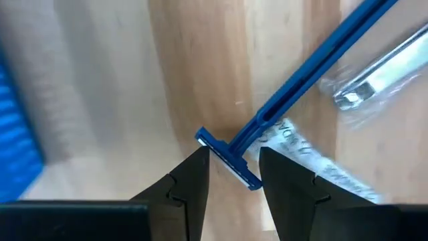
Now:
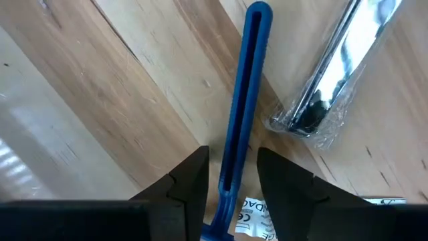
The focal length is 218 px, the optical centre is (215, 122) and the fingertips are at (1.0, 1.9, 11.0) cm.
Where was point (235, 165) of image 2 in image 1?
[284, 105]
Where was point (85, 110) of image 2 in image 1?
out of view
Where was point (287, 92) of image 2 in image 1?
[352, 62]
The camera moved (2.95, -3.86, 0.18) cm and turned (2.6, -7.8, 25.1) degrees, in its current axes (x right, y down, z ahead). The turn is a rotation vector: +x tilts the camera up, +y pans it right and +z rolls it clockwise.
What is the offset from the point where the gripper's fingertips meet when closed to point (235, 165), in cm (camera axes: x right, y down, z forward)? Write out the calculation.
Match in image 1: (284, 105)
Lens distortion: small
With the camera's turn undone = (284, 105) rotated by (-2.6, 7.8, -25.1) degrees = (304, 79)
Shift in y = 79 - 165 = -86 px
Pixels from centre = 79 - 122 = -43 px
Depth = (focal length * move down - pixels from centre * move ahead) / shift = (218 * (-3.86) - (-43) * 0.18) / (-86) = (-841.48 - (-7.74)) / (-86) = -833.74 / (-86) = 9.7 cm
Right of the camera = (x - centre x) * depth / focal length = (235 - 215) * 9.7 / 218 = 0.9 cm
Down from the camera = (y - centre y) * depth / focal length = (165 - 122) * 9.7 / 218 = 1.9 cm
Offset = (right, down, depth) - fingertips = (0.9, 1.9, 9.7) - (1.0, 1.9, 11.0) = (-0.1, 0.0, -1.3) cm
Between the fingers? yes
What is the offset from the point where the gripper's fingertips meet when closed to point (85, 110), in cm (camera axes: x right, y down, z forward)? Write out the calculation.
Match in image 1: out of view, so can't triangulate
Depth by eye ≈ 10.0 cm
Right of the camera = (x - centre x) * depth / focal length = (85 - 215) * 10.0 / 218 = -6.0 cm
Down from the camera = (y - centre y) * depth / focal length = (110 - 122) * 10.0 / 218 = -0.6 cm
Offset = (right, down, depth) - fingertips = (-6.0, -0.6, 10.0) - (1.0, 1.9, 11.0) = (-7.0, -2.5, -1.0) cm
Between the fingers? no
